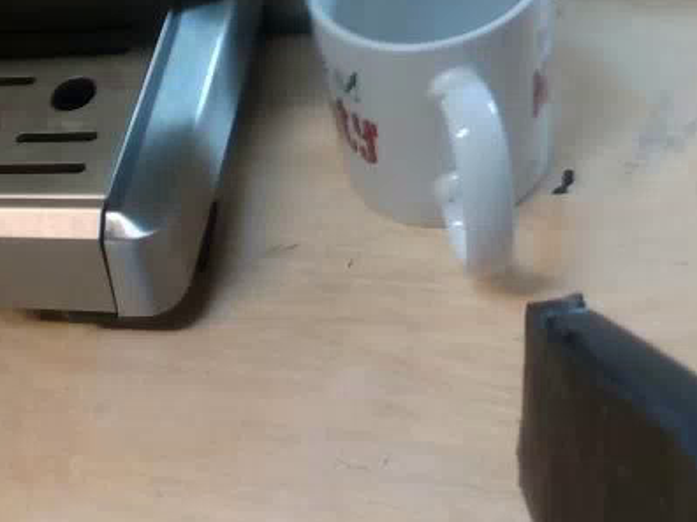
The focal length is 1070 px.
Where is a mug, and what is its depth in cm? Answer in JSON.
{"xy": [439, 57], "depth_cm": 34.0}
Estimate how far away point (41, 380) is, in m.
0.406
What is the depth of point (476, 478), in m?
0.341
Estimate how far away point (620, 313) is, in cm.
36.8
